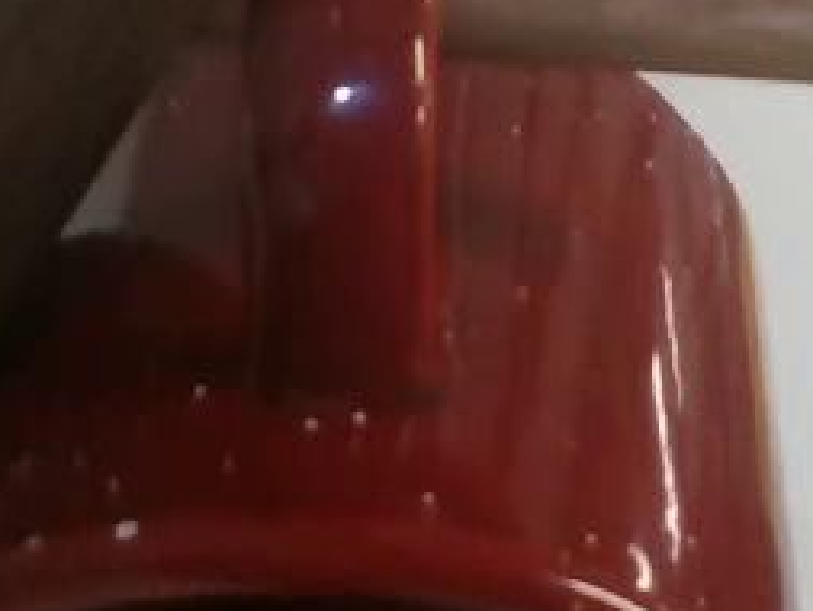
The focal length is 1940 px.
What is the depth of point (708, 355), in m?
0.17
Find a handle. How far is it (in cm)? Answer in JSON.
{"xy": [345, 1], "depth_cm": 14.1}
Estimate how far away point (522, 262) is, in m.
0.17
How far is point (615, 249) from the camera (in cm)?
17.3
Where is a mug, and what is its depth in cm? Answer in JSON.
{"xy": [345, 516], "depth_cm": 13.9}
